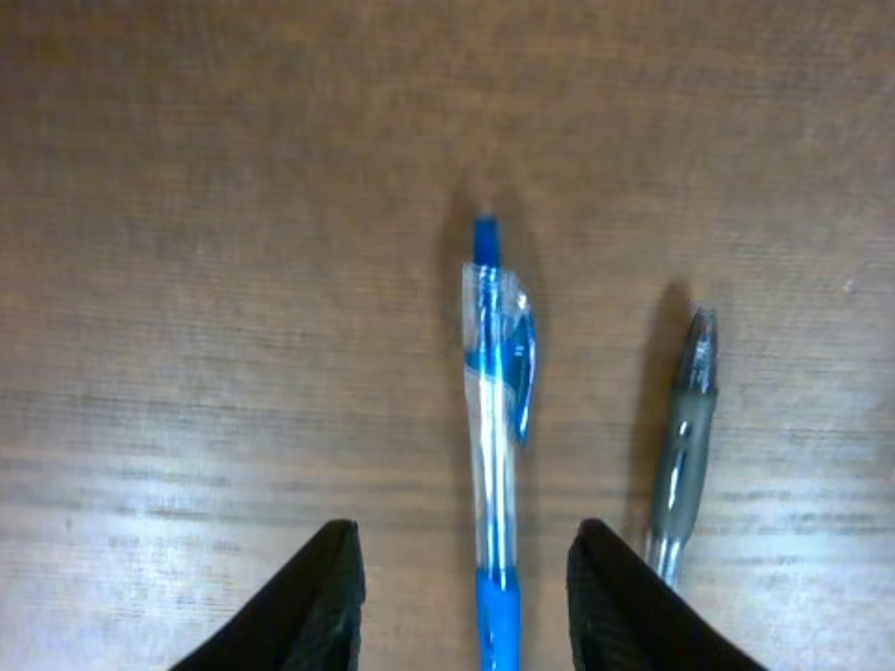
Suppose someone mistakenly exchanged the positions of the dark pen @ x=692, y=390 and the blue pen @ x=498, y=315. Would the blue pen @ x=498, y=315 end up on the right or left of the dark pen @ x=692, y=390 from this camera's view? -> right
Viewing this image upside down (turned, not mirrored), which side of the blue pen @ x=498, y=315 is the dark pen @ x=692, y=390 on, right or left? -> left
